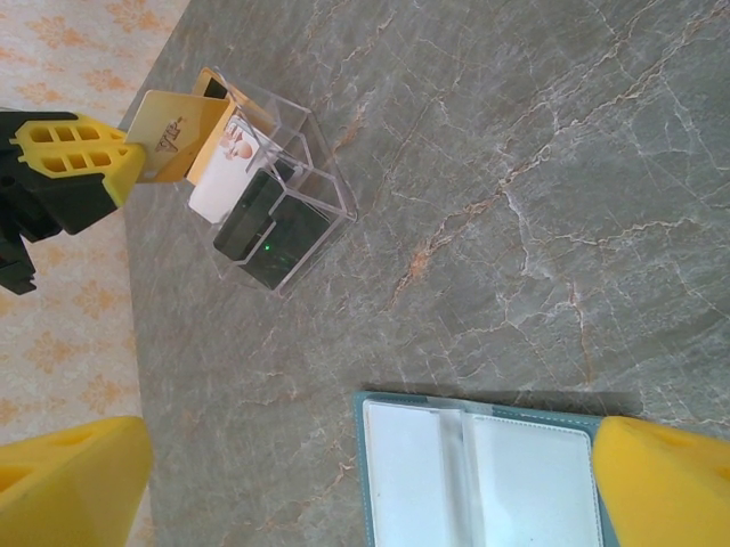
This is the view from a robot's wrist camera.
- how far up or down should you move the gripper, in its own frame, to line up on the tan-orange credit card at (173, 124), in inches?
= 1.3 up
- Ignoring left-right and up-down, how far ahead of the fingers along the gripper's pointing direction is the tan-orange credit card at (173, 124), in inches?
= 8.6
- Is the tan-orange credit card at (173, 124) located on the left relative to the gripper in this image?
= yes
